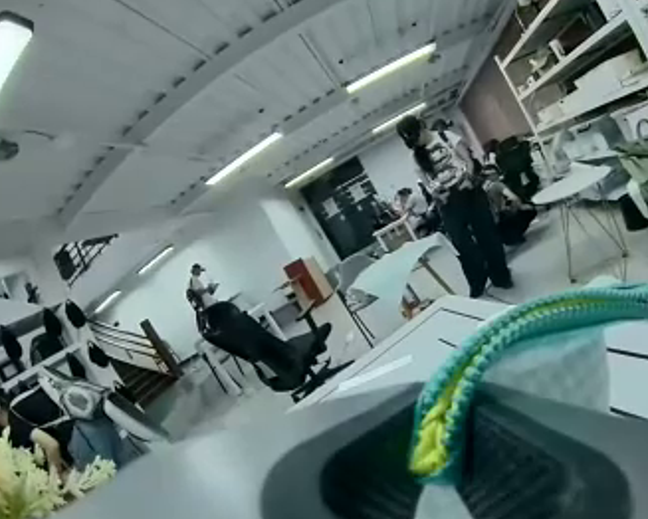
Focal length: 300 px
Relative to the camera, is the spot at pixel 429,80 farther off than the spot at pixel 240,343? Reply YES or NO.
YES.
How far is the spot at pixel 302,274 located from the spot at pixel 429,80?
12.6 ft.
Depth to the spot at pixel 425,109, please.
14.5 ft.
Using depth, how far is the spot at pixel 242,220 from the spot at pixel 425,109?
11.6 ft.
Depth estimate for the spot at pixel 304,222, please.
16.8 ft.
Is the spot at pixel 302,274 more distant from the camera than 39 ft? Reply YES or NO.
NO.
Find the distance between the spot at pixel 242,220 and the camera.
16.9 ft.
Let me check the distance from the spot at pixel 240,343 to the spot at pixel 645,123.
9.2 ft.
